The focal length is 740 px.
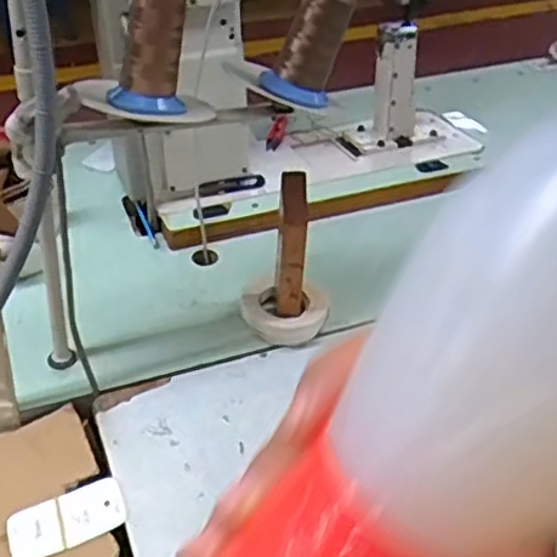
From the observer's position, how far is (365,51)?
1.087 meters

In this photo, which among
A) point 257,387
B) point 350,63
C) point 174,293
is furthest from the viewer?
point 350,63

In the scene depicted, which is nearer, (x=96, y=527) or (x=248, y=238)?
(x=96, y=527)

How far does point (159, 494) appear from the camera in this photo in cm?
68.0

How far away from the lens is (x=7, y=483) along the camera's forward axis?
689 millimetres

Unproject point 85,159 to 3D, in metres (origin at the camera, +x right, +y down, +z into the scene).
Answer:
(-0.289, -0.178, 1.097)

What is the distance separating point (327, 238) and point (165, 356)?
1.024 feet

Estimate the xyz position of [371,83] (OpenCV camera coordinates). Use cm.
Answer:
(14.3, -30.0, 113.6)

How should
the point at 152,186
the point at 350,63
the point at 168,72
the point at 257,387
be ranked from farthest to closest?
1. the point at 350,63
2. the point at 152,186
3. the point at 257,387
4. the point at 168,72

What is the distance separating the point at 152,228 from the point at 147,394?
0.280 meters

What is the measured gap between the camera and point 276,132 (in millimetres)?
1148

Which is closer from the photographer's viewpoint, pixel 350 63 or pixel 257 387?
pixel 257 387

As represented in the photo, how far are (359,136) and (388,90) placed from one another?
8.3 centimetres

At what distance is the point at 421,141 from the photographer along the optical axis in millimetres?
1138

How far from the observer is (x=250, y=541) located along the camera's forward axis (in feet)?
0.527

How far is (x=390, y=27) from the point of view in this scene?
1.034 metres

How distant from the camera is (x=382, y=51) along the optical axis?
106.2cm

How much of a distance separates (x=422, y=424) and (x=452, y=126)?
3.652ft

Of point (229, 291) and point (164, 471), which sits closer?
point (164, 471)

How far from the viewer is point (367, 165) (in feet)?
3.561

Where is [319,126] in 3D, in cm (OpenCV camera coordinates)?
(6.4, -23.5, 114.6)

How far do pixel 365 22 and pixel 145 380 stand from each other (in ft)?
1.970

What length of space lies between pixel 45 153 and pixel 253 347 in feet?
1.084
